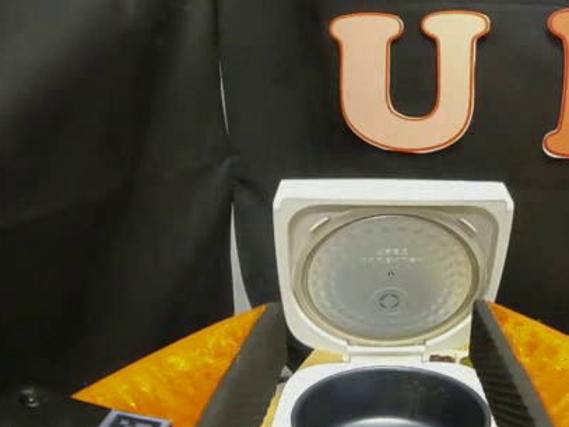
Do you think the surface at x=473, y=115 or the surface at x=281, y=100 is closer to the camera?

The surface at x=473, y=115

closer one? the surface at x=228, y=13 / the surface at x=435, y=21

The surface at x=435, y=21

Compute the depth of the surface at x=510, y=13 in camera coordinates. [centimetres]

~68.6 cm

